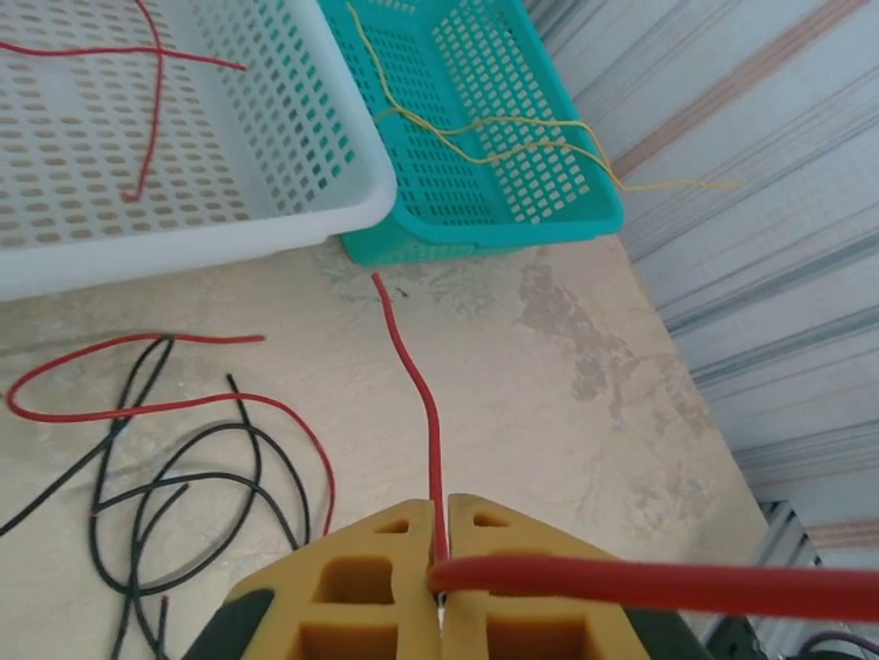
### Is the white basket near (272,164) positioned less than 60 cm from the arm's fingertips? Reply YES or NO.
YES

